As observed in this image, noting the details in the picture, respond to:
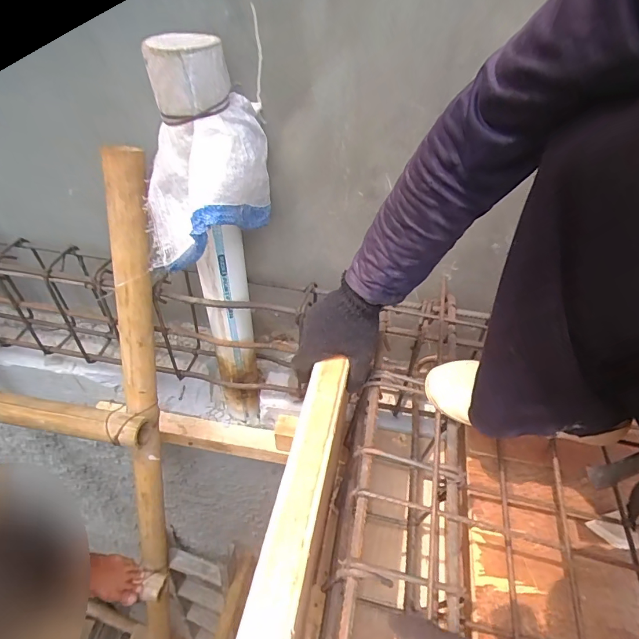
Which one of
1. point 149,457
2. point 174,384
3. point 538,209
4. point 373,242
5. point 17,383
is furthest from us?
point 17,383

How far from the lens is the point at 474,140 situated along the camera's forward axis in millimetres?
327

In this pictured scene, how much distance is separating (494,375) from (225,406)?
674 mm

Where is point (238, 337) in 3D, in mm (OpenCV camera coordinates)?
(-146, 33, 746)

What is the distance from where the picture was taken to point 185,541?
6.220ft

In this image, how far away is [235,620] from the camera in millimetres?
1712

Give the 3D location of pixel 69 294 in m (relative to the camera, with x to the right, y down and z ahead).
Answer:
(-0.576, -0.057, 0.951)

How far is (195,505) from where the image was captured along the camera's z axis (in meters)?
1.445

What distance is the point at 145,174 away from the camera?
1.950 ft

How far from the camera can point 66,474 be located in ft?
4.835

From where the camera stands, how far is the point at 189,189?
53.8 cm

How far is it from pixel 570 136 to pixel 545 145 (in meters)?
0.016

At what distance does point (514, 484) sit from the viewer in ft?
1.911

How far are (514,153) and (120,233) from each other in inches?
20.86

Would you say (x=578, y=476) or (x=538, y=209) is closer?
(x=538, y=209)

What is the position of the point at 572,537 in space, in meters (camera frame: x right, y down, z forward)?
(0.326, 0.281, 0.533)

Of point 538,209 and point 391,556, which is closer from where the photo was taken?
point 538,209

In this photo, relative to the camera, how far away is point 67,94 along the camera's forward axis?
2.073 ft

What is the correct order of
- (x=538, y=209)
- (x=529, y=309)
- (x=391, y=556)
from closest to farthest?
(x=538, y=209) < (x=529, y=309) < (x=391, y=556)

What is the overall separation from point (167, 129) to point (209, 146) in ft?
0.185

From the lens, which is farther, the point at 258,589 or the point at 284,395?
the point at 284,395

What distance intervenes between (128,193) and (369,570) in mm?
553

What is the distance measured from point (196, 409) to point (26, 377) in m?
0.447
